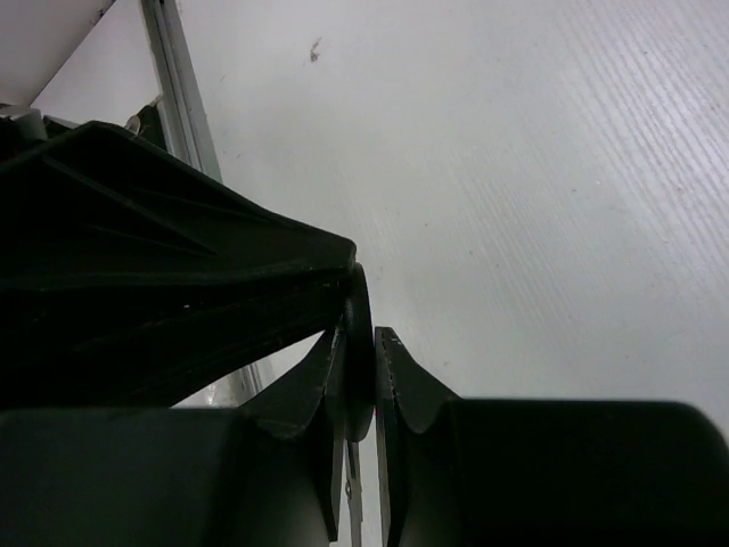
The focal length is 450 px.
The spot at pixel (x=169, y=458) or the spot at pixel (x=539, y=65), which one's closer? Answer in a sentence.
Answer:
Of the spot at pixel (x=539, y=65) and the spot at pixel (x=169, y=458), nearest the camera position is the spot at pixel (x=169, y=458).
The spot at pixel (x=248, y=123) or the spot at pixel (x=636, y=149), which one's closer? Answer in a sentence.
Answer:
Of the spot at pixel (x=636, y=149) and the spot at pixel (x=248, y=123), nearest the camera position is the spot at pixel (x=636, y=149).
The spot at pixel (x=189, y=204) or the spot at pixel (x=519, y=43), which one's closer? Answer in a sentence.
Answer:
Of the spot at pixel (x=519, y=43) and the spot at pixel (x=189, y=204), nearest the camera position is the spot at pixel (x=189, y=204).
Need depth of the spot at pixel (x=530, y=80) from the camera. Answer in a sentence.
Answer:
The camera is separated from the spot at pixel (x=530, y=80) by 297 millimetres.
